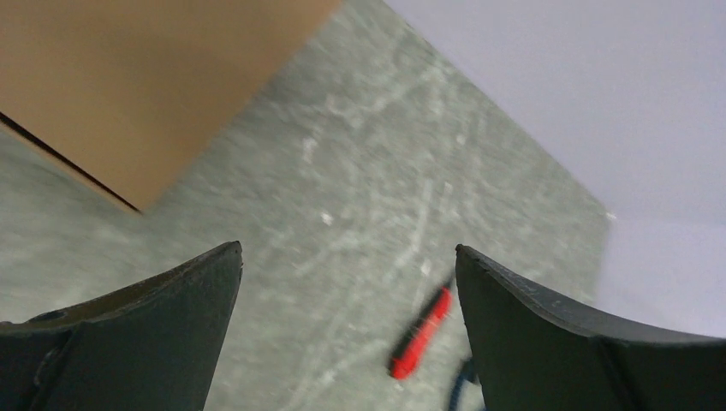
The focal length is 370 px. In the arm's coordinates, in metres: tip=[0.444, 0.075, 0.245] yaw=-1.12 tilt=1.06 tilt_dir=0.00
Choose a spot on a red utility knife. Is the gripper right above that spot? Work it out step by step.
Red utility knife: at (409, 350)
Spot straight below the gripper: (199, 228)
Error right in the image ≈ 0.253 m
Error up in the image ≈ -0.159 m
Image right, in the arm's axes = (cos(yaw), sin(yaw)) = (cos(-1.12), sin(-1.12)) = (0.436, -0.900)
Image up, in the arm's axes = (-sin(yaw), cos(yaw)) = (0.900, 0.436)
Move = error right * image right + error up * image up = 0.253 * (0.436, -0.900) + (-0.159) * (0.900, 0.436) = (-0.033, -0.297) m
Goal = tip + move = (0.444, 0.075) + (-0.033, -0.297) = (0.411, -0.222) m
Distance to move = sqrt((-0.033)^2 + (-0.297)^2) = 0.299 m
Lined up (within 0.02 m)? 0.299 >= 0.02, so no
